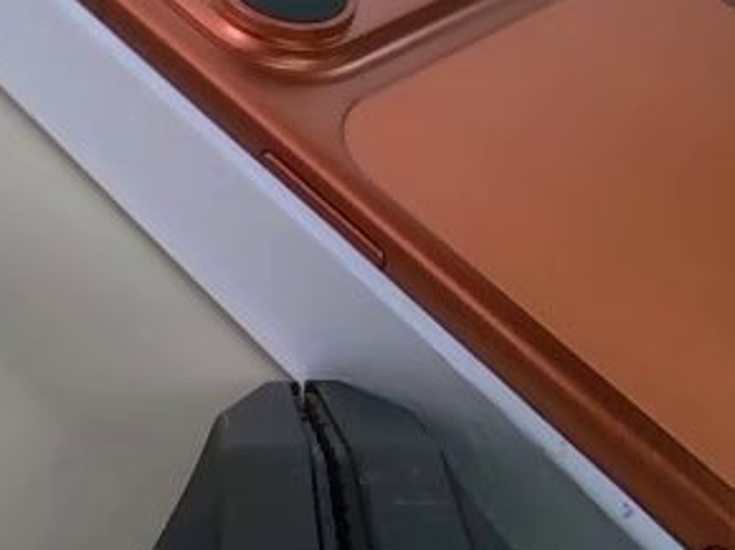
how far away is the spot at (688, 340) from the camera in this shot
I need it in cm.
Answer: Around 9.5 centimetres.
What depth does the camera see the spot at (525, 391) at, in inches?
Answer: Around 3.6 inches.
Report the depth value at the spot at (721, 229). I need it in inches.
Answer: Around 4.3 inches.
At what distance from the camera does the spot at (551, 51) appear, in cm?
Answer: Around 12.2 centimetres.
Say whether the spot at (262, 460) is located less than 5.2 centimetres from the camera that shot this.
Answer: No.
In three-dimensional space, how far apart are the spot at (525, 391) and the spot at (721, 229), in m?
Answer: Around 0.032 metres.
